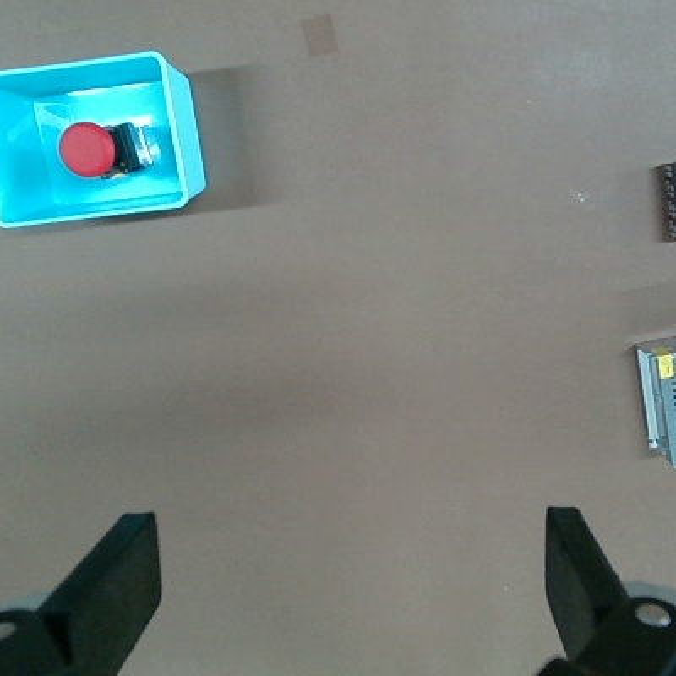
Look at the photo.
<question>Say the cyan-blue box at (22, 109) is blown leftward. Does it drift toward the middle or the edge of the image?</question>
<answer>the edge</answer>
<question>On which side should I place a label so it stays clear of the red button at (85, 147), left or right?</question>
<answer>right</answer>
